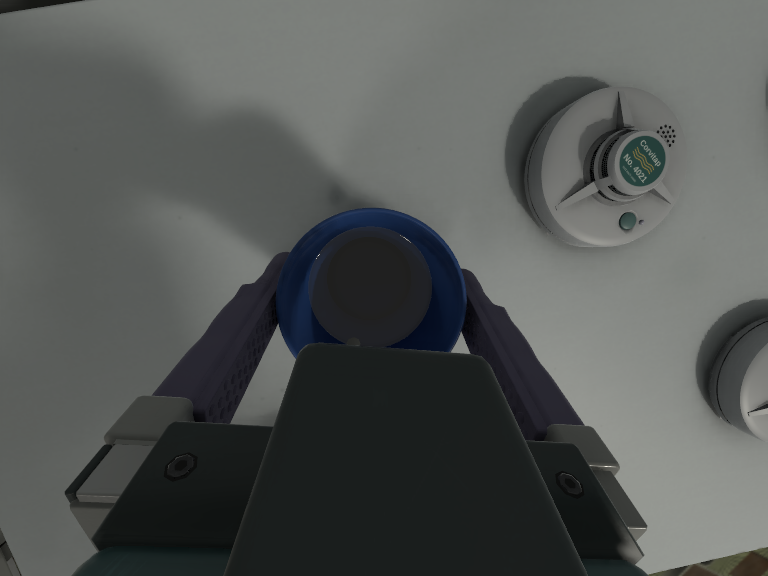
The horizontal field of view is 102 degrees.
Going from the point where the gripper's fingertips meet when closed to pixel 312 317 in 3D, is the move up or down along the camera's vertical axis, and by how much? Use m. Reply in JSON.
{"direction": "down", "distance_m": 0.022}

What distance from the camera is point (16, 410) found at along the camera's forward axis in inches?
8.62

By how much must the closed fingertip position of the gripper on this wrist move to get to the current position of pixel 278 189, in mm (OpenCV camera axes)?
(-65, -58, 39)

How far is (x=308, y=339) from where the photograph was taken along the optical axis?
0.139 m

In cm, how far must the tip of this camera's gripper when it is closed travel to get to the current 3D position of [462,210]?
8.9

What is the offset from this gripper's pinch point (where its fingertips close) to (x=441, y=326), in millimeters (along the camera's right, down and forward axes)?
(30, 24, -28)

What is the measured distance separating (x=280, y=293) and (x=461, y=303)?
0.229 ft

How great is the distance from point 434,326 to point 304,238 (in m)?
0.072

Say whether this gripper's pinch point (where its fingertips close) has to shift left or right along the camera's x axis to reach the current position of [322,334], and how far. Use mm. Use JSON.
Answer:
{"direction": "left", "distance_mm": 26}

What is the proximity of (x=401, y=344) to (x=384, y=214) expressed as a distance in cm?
7.2

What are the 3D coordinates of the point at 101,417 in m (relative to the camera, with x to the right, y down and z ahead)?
(-0.201, 0.092, 0.224)

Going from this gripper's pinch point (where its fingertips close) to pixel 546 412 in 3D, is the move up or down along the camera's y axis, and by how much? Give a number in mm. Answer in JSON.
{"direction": "down", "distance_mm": 40}

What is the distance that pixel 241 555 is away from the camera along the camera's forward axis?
0.026 meters

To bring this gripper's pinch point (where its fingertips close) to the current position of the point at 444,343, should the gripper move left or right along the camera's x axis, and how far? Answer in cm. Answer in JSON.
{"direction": "right", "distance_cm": 3.0}

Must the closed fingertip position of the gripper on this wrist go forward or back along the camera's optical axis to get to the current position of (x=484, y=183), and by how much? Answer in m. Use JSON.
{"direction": "forward", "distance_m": 0.047}

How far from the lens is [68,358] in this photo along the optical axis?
0.216 meters

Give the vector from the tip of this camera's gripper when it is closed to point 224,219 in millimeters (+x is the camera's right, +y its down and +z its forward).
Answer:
(-101, -38, 40)

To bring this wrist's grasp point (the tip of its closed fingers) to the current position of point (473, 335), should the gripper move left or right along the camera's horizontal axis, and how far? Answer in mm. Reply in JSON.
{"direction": "right", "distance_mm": 41}

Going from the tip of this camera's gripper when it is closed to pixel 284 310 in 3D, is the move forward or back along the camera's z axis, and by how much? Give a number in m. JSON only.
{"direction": "back", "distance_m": 0.045}

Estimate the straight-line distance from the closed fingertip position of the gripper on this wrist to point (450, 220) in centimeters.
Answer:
8.1
